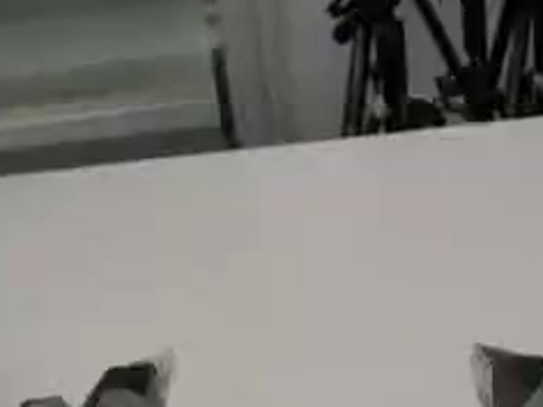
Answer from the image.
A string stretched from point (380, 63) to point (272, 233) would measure 67.8 centimeters.
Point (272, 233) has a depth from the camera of 53.4 centimeters.
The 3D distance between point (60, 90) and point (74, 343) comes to 101.8 centimeters.
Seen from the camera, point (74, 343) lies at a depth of 43.1 centimeters.
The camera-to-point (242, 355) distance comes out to 39.4 centimeters.
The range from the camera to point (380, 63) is 114.9 centimeters.
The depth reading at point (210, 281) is 47.8 centimeters.
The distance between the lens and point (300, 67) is 165.0 centimeters.
